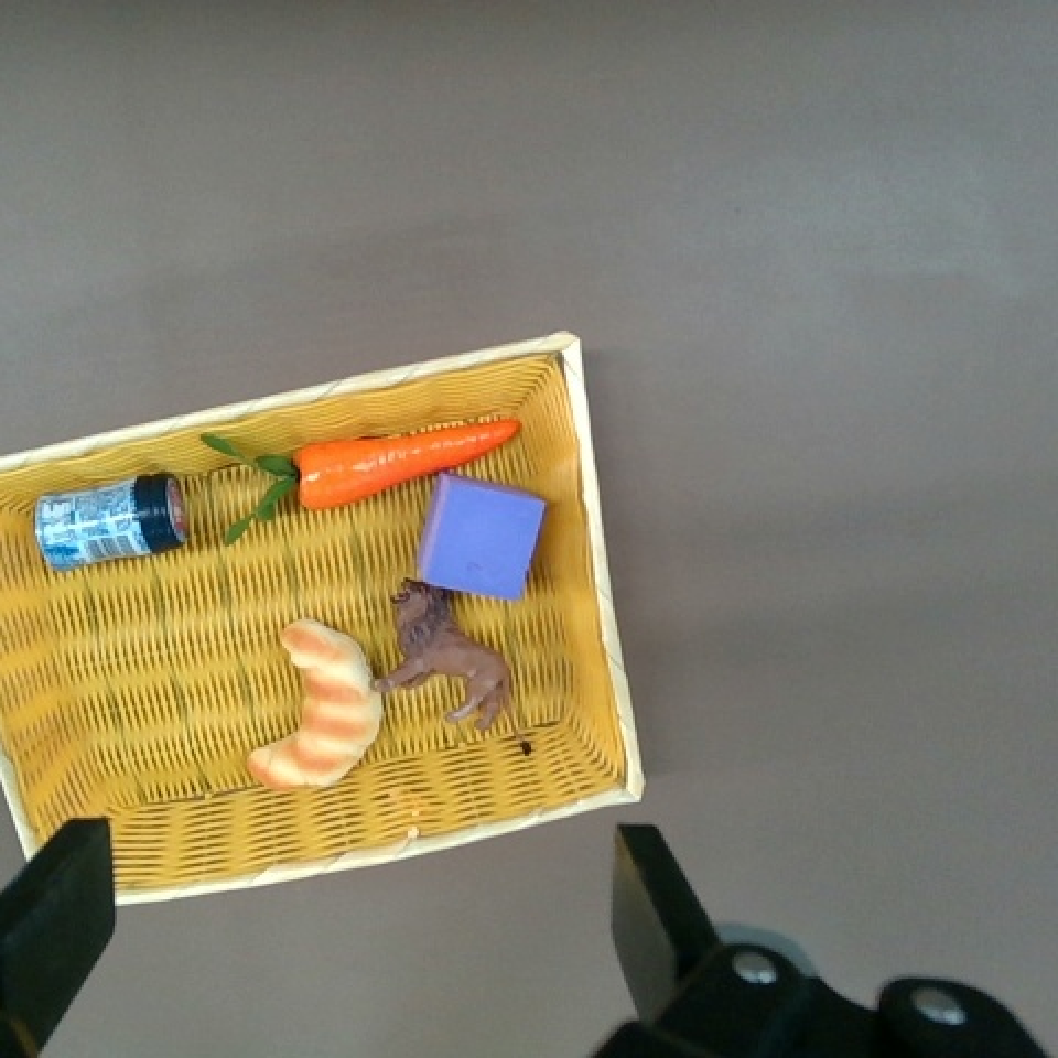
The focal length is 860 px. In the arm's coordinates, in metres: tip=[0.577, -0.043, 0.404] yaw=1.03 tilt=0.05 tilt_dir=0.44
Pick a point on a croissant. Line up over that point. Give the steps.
Croissant: at (342, 710)
Spot straight below the gripper: (381, 536)
Gap right in the picture ≈ -0.027 m
Gap up in the picture ≈ -0.108 m
Picture right, in the arm's axes = (cos(yaw), sin(yaw)) = (cos(1.03), sin(1.03)) = (0.515, 0.857)
Picture up, in the arm's axes = (-sin(yaw), cos(yaw)) = (-0.857, 0.515)
Move = gap right × picture right + gap up × picture up = -0.027 × (0.515, 0.857) + (-0.108) × (-0.857, 0.515) = (0.079, -0.079) m
Goal = tip + move = (0.577, -0.043) + (0.079, -0.079) = (0.656, -0.122) m
Distance to move = √(0.079² + (-0.079)²) = 0.112 m
Already lined up (within 0.02 m)? 0.112 ≥ 0.02, so no
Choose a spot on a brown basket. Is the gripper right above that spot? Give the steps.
Brown basket: at (131, 682)
Spot straight below the gripper: (381, 536)
Gap right in the picture ≈ -0.169 m
Gap up in the picture ≈ -0.096 m
Picture right, in the arm's axes = (cos(yaw), sin(yaw)) = (cos(1.03), sin(1.03)) = (0.515, 0.857)
Picture up, in the arm's axes = (-sin(yaw), cos(yaw)) = (-0.857, 0.515)
Move = gap right × picture right + gap up × picture up = -0.169 × (0.515, 0.857) + (-0.096) × (-0.857, 0.515) = (-0.005, -0.194) m
Goal = tip + move = (0.577, -0.043) + (-0.005, -0.194) = (0.572, -0.237) m
Distance to move = √((-0.005)² + (-0.194)²) = 0.194 m
Lined up (within 0.02 m)? 0.194 ≥ 0.02, so no
